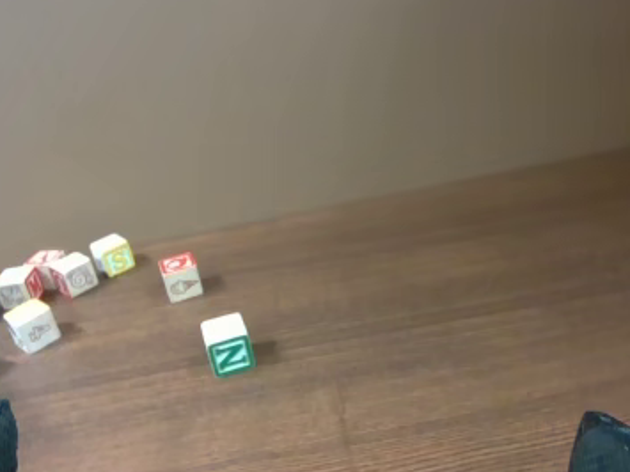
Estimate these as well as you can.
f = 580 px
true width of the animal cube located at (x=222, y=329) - 30 millimetres
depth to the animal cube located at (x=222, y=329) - 408 millimetres
